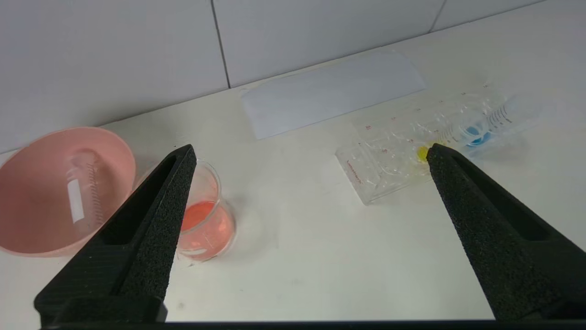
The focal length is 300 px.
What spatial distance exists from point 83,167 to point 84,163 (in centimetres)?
1.1

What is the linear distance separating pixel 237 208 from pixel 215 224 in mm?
90

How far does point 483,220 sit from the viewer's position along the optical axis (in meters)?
0.086

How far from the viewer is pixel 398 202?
0.388 metres

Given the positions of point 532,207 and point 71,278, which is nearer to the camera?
point 71,278

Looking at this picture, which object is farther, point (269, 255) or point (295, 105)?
point (295, 105)

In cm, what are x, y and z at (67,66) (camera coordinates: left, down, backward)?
(26.8, -11.5, -35.1)

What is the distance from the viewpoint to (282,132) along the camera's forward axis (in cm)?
43.9

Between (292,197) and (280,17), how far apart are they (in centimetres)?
25.2

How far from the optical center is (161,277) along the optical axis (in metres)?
0.086

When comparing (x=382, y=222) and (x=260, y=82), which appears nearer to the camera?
(x=382, y=222)

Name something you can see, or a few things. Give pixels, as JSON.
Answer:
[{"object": "clear tube", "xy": [81, 183]}]

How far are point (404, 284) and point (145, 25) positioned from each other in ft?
1.411

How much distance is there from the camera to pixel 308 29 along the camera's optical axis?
45.1 cm

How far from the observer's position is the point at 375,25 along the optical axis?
1.633 ft

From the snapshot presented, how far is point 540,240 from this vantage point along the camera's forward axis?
75mm

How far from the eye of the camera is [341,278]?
1.114 feet

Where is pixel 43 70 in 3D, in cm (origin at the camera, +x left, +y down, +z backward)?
(29.0, -10.8, -34.3)
